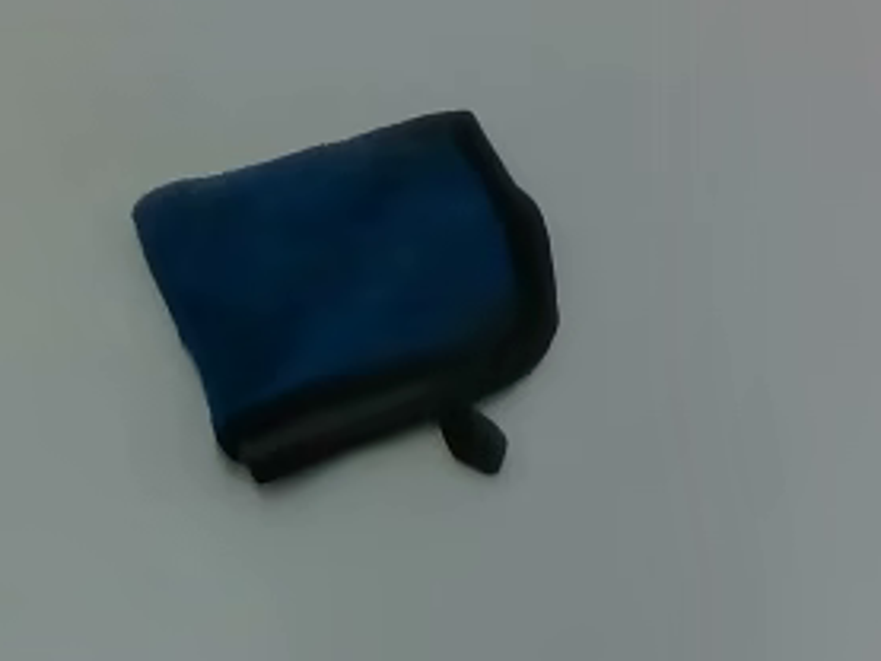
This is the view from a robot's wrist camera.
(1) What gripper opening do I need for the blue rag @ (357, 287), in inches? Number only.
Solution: 4.4
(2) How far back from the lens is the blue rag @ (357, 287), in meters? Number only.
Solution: 0.572
